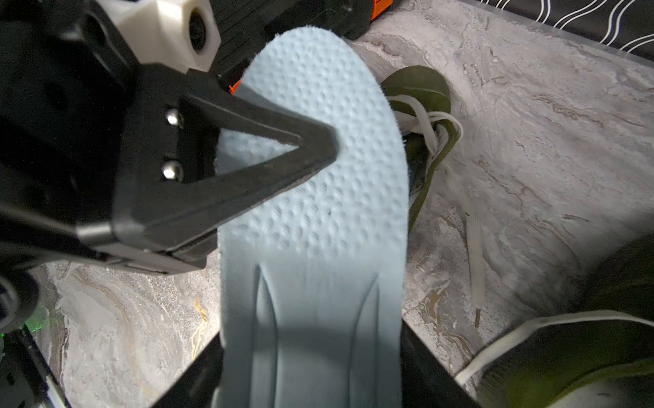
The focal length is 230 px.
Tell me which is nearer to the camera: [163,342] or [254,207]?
[254,207]

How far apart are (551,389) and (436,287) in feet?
0.32

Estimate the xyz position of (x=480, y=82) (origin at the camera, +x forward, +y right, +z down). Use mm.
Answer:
(307, 220, -148)

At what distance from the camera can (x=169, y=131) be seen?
0.259ft

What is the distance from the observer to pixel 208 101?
0.09 m

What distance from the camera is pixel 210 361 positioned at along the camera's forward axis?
0.214 ft

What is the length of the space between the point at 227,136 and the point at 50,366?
0.39 m

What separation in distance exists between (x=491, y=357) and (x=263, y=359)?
256 millimetres

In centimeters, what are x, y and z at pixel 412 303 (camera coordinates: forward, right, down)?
(24.4, 10.2, 10.3)

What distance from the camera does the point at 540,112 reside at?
287mm

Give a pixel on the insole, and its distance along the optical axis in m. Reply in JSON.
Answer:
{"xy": [319, 177], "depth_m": 0.093}

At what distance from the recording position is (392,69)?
0.33 meters

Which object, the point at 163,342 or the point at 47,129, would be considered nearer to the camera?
the point at 47,129

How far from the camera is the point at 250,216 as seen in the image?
0.09 meters

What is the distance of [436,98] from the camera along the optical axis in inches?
10.46

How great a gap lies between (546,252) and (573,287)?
0.04 meters

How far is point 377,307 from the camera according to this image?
76mm

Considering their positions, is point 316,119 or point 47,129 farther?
point 316,119
